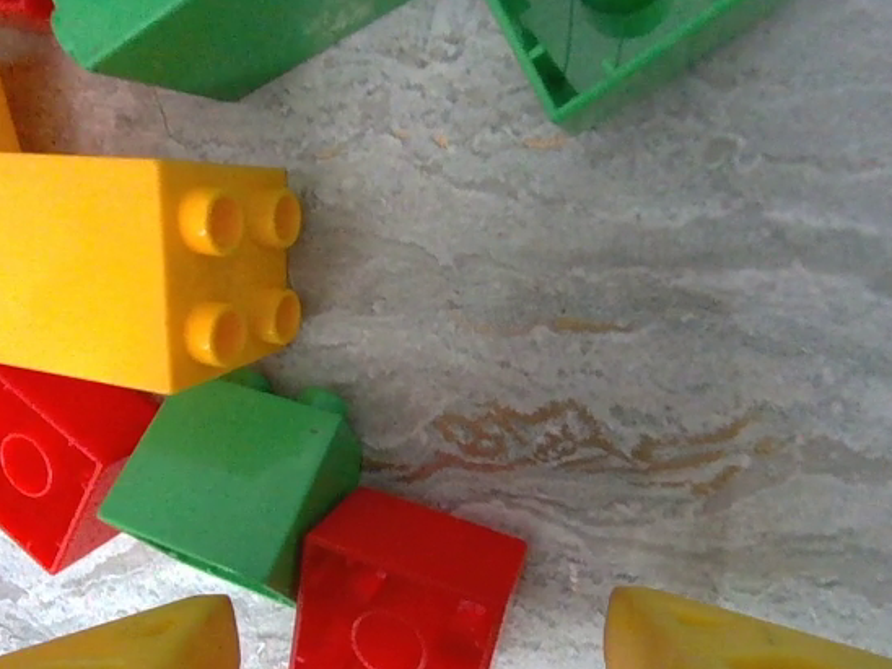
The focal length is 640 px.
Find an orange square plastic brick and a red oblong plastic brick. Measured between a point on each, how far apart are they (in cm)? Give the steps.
Orange square plastic brick: at (126, 272), depth: about 8.6 cm
Red oblong plastic brick: at (407, 585), depth: about 10.0 cm
Gap across the image: about 6.0 cm
Depth gap = 10.0 - 8.6 = 1.4 cm
Distance = sqrt(gap across the image^2 + depth gap^2) = sqrt(6.0^2 + 1.4^2) = 6.2 cm
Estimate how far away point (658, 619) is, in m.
0.078
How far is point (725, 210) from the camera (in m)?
0.087
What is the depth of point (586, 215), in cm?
9.3
